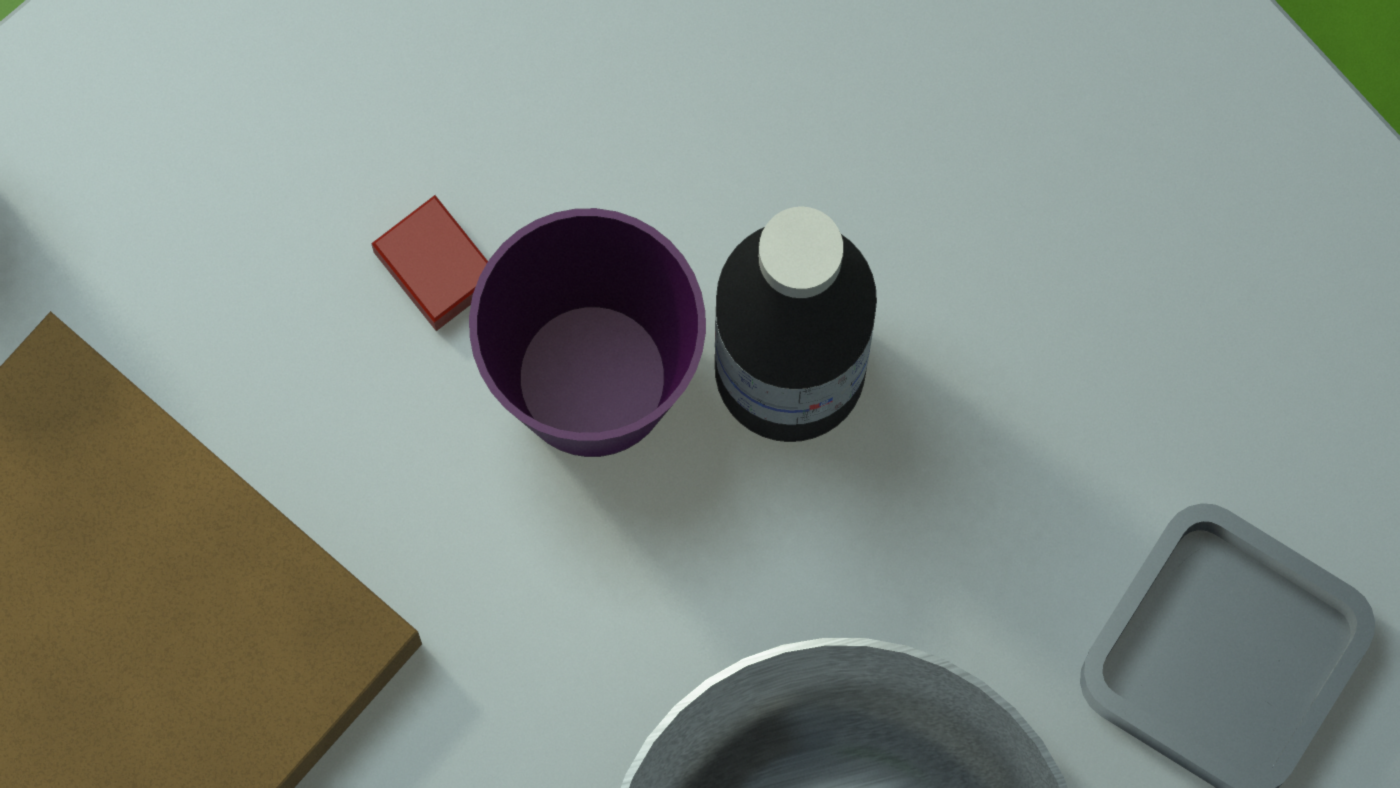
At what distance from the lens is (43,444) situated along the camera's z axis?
89.43 inches

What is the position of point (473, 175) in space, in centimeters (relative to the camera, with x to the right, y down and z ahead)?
(-9.0, -8.7, 232.9)

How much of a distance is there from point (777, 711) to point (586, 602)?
0.09 metres

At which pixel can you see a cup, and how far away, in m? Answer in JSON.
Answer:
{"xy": [587, 328], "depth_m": 2.314}

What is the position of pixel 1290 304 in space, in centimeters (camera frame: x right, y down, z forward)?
(23.4, -3.6, 232.0)

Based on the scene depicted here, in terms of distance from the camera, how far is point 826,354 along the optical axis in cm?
216.4

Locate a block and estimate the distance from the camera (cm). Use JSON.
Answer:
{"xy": [432, 261], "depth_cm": 230.2}

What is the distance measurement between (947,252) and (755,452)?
111 mm

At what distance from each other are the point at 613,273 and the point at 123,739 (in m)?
0.26

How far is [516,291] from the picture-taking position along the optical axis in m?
2.25

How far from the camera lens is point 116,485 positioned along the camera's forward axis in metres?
2.27

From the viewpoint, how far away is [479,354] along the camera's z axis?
220.0 cm

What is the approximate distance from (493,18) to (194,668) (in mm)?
292

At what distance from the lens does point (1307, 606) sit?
2.29 meters

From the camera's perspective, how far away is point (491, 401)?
2313 mm

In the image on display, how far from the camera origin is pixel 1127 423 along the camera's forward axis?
231.2 cm
